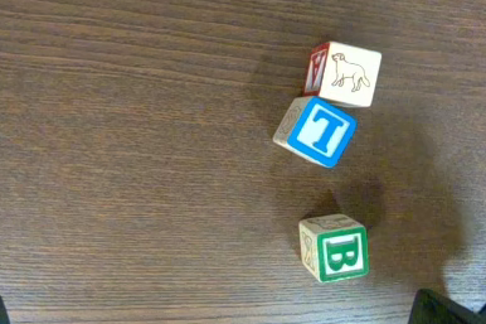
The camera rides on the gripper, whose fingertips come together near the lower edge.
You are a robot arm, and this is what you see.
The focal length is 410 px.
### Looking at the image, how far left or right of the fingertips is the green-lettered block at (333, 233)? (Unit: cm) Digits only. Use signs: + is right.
+7

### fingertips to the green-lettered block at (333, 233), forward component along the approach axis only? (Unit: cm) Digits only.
12

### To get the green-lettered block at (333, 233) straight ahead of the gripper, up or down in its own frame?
down

